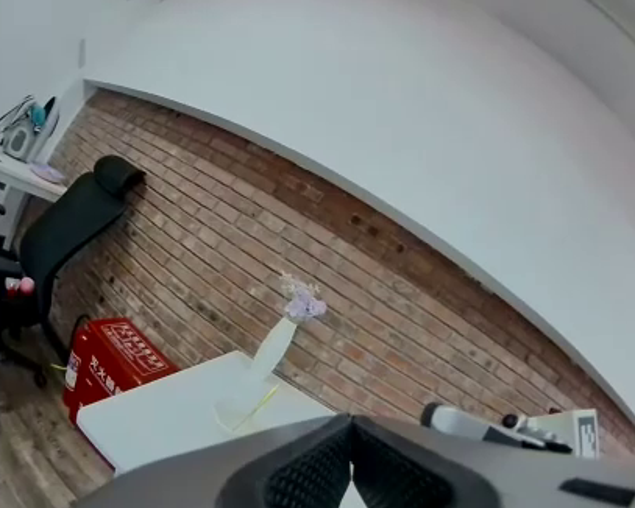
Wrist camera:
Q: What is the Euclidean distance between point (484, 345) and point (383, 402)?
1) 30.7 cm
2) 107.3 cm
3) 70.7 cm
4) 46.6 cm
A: 4) 46.6 cm
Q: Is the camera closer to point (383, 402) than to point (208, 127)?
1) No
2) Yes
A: 2) Yes
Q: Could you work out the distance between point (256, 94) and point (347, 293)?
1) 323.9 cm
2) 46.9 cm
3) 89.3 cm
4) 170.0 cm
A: 3) 89.3 cm
